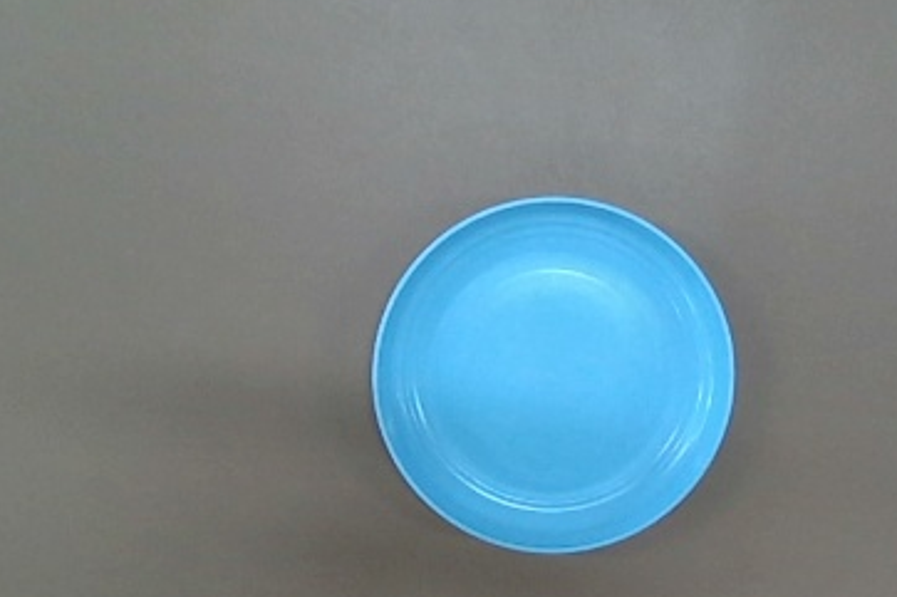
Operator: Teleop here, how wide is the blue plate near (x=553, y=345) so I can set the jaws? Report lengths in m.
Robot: The blue plate near (x=553, y=345): about 0.195 m.
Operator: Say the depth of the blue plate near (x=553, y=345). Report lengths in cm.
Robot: That's 53.8 cm.
